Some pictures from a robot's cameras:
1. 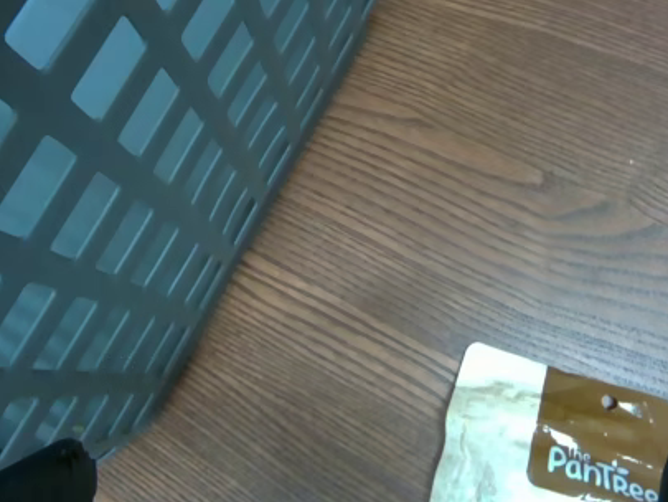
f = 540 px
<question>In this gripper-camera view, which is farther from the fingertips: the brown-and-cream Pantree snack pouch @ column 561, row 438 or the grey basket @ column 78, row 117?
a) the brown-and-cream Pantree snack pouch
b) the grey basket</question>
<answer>a</answer>
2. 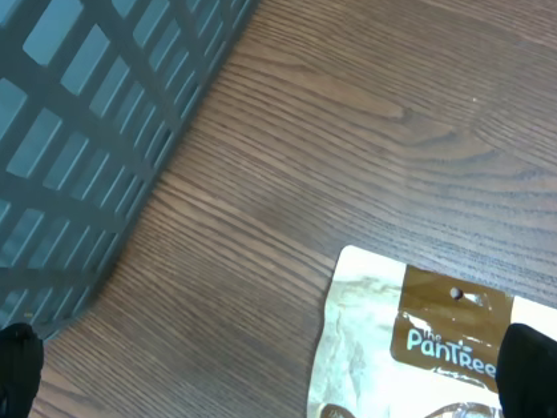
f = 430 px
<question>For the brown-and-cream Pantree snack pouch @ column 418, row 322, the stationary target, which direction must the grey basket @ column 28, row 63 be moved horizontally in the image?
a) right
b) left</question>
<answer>a</answer>
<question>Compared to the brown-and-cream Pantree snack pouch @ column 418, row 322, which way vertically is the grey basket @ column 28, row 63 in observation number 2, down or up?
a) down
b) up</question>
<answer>b</answer>
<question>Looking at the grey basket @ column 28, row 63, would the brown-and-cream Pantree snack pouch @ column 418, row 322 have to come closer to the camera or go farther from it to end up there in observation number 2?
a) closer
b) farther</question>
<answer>a</answer>
